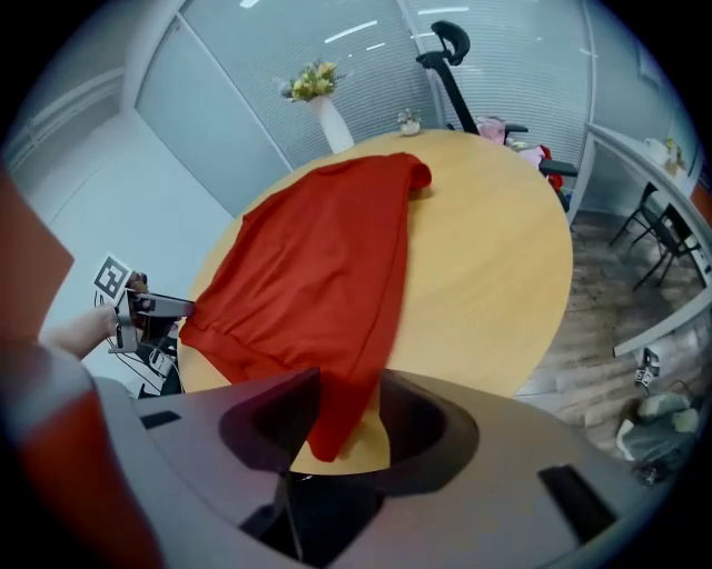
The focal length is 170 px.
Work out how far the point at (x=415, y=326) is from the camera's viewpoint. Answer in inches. 4.9 inches
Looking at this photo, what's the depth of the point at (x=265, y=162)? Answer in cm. 107.0 centimetres
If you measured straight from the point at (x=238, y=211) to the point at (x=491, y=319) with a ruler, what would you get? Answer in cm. 216.8 centimetres
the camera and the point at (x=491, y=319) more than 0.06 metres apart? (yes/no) Yes
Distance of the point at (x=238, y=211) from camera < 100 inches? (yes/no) Yes
